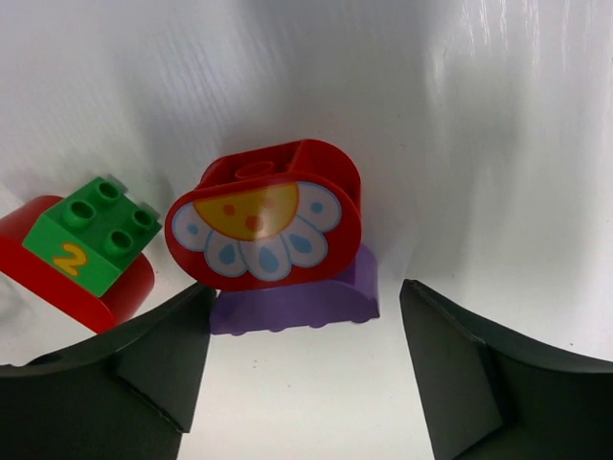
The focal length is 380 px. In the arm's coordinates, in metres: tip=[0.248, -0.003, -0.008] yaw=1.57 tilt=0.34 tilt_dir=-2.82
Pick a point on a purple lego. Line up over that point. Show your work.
Purple lego: pixel (346, 297)
Where the gripper would land: (306, 289)
Error right in the picture: about 0.015 m
Error up in the picture: about 0.013 m (measured in the arm's xy plane; from this camera angle, the point appears below the landing spot)
Picture right, in the arm's axes = (cos(yaw), sin(yaw)) = (cos(1.57), sin(1.57)) = (0.001, 1.000)
Picture up, in the arm's axes = (-sin(yaw), cos(yaw)) = (-1.000, 0.001)
Move = error right * picture right + error up * picture up = 0.015 * (0.001, 1.000) + 0.013 * (-1.000, 0.001) = (-0.013, 0.015) m
Target = tip + move = (0.248, -0.003) + (-0.013, 0.015) = (0.235, 0.012) m
Length of the move = sqrt((-0.013)^2 + 0.015^2) = 0.01985 m
Lined up to begin with (within 0.02 m)? 0.01985 < 0.02, so yes
